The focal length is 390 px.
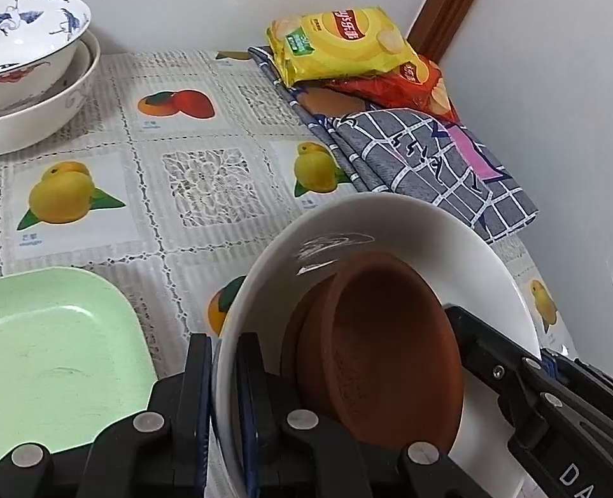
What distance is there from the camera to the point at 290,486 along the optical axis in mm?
66

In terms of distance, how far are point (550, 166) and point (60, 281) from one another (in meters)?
0.667

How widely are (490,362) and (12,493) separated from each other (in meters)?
0.145

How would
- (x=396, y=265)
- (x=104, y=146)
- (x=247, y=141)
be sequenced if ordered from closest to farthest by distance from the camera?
(x=396, y=265), (x=104, y=146), (x=247, y=141)

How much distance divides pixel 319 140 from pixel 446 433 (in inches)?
14.10

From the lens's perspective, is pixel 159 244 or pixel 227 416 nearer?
pixel 227 416

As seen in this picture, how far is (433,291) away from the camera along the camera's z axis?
5.96 inches

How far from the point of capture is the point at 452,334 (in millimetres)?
137

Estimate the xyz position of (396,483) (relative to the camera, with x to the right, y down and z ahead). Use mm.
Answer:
(21, 47, 68)

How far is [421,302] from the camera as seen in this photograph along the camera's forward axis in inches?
5.32

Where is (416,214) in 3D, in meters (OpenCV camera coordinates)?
(0.039, -0.012, 0.134)

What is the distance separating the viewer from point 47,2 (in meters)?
0.270

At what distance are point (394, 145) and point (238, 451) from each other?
0.387m

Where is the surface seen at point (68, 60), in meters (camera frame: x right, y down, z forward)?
(-0.192, -0.163, 0.257)

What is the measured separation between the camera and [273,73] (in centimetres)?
46.8

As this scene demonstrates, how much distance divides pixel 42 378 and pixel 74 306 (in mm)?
50

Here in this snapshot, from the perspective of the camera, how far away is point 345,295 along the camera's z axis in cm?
12.1

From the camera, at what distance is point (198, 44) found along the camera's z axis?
0.465 meters

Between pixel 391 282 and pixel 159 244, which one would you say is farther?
pixel 159 244

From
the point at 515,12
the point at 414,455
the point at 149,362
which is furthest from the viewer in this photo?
the point at 515,12

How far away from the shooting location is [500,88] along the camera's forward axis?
1.910 feet

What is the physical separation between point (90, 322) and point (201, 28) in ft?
1.354
